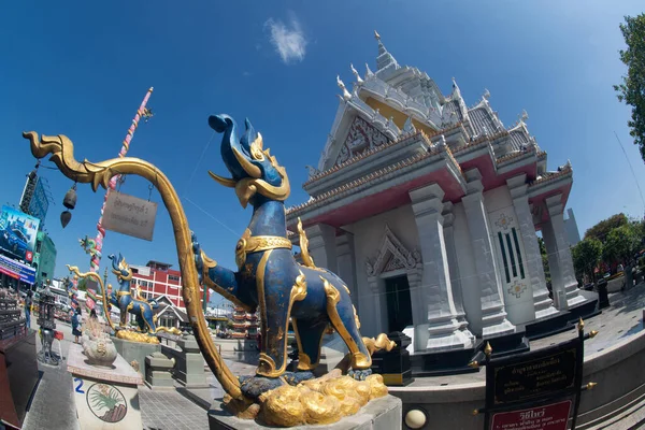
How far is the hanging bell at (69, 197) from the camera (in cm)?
249.8
